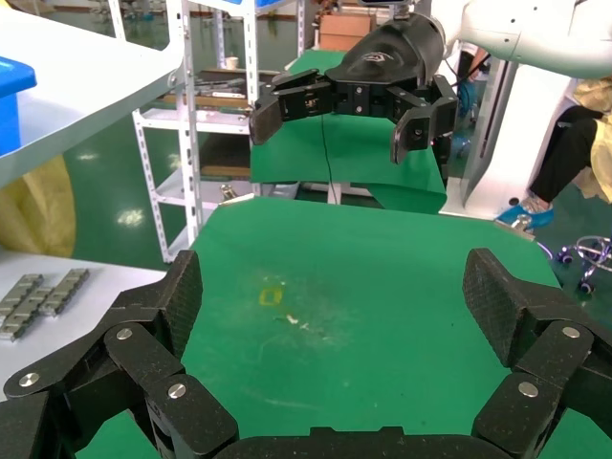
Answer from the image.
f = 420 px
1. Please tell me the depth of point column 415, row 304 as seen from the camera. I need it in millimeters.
about 603 mm
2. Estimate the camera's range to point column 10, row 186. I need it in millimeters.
about 771 mm
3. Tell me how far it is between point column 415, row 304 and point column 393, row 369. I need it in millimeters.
about 129 mm
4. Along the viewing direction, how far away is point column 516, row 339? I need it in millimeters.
about 123 mm
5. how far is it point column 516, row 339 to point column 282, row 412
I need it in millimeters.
about 373 mm
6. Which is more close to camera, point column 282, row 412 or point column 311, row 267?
point column 282, row 412
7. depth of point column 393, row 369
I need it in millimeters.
about 503 mm
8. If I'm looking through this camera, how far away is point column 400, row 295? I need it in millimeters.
about 617 mm
